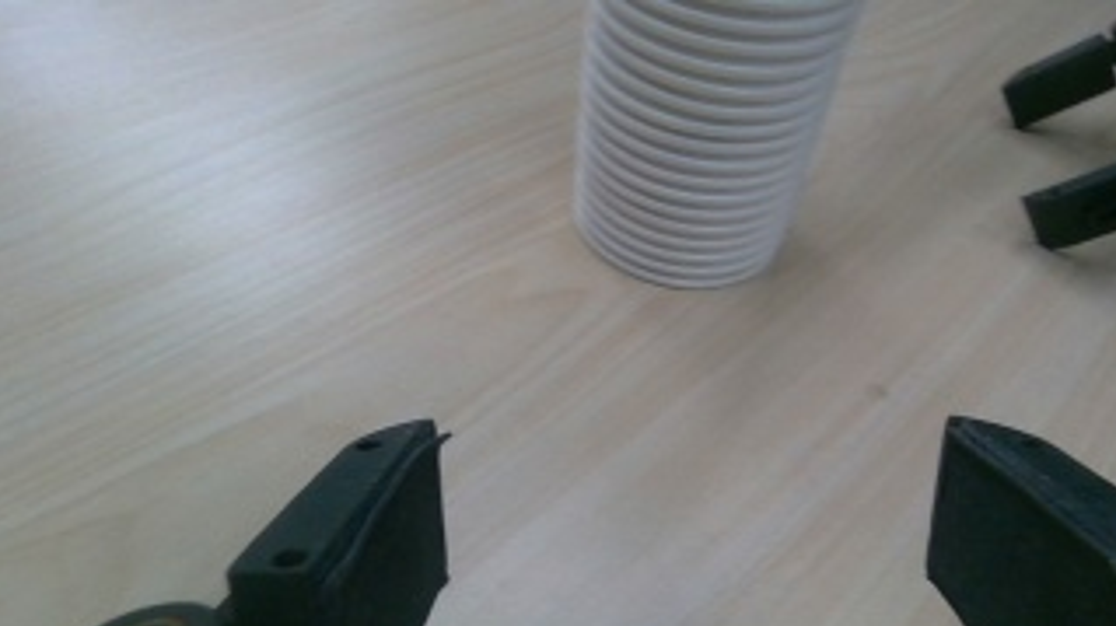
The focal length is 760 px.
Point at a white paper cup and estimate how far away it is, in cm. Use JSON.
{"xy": [711, 71], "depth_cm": 18.9}
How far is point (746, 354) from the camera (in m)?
0.23
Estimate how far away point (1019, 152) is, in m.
0.32
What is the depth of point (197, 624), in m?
0.07
